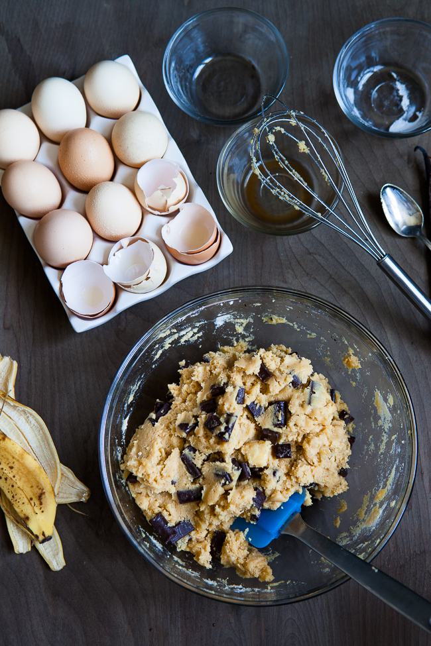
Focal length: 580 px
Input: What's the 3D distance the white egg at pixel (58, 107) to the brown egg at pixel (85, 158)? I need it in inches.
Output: About 2.1 inches
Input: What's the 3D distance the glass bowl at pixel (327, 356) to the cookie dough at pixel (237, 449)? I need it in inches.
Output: About 4.3 inches
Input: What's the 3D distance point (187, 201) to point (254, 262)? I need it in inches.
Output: About 3.1 inches
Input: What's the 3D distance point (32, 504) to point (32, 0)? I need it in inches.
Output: About 17.6 inches
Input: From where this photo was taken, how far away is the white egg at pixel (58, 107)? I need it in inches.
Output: About 18.7 inches
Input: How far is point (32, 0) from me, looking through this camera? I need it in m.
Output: About 0.525 meters
